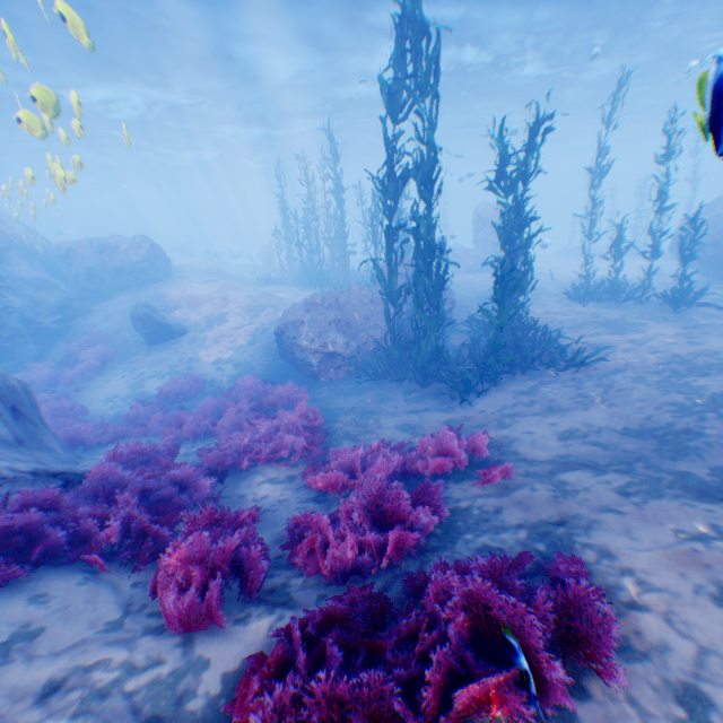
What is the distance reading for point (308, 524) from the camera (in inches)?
154

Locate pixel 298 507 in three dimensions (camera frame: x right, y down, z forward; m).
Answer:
(-0.91, 2.11, 5.22)

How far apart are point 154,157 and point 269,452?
47.1m

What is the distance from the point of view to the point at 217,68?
70.5 ft

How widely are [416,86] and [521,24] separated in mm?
17788

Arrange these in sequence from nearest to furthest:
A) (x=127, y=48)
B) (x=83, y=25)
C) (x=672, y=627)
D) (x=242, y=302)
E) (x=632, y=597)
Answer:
(x=672, y=627) < (x=632, y=597) < (x=83, y=25) < (x=242, y=302) < (x=127, y=48)

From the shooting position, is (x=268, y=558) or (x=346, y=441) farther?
(x=346, y=441)

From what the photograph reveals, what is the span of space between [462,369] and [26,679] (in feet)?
29.9

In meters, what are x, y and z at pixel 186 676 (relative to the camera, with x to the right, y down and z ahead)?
(-1.18, 2.13, 2.44)

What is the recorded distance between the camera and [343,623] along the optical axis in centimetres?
249

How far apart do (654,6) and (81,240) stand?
32078 millimetres

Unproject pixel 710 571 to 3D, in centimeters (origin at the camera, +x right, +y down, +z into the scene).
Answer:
(282, 170, 293)

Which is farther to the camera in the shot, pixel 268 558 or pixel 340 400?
pixel 340 400

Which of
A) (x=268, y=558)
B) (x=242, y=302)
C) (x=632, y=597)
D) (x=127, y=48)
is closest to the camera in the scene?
(x=632, y=597)

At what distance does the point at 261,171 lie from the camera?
51.1 meters

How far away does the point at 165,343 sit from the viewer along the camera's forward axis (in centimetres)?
1536

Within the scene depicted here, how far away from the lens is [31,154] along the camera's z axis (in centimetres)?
3659

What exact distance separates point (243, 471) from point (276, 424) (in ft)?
4.30

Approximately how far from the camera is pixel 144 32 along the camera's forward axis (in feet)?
57.7

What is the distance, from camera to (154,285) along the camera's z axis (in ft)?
65.1

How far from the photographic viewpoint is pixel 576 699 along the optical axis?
211 centimetres

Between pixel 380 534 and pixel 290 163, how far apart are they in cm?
5261

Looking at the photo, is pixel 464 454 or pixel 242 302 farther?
pixel 242 302
